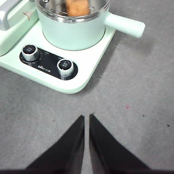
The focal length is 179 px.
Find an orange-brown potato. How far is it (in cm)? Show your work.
Location: (77, 4)
Opposite edges: (66, 4), (87, 2)
Size in the image = sqrt((87 - 66)^2 + (4 - 2)^2) = 21 px
Physical size ≈ 4.5 cm
Depth = focal length * physical size / size in the image = 179 * 4.5 / 21 = 38.4 cm
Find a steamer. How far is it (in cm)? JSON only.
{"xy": [75, 28], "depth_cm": 34.5}
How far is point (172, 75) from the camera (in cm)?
44.1
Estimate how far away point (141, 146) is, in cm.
35.3
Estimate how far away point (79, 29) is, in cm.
34.8
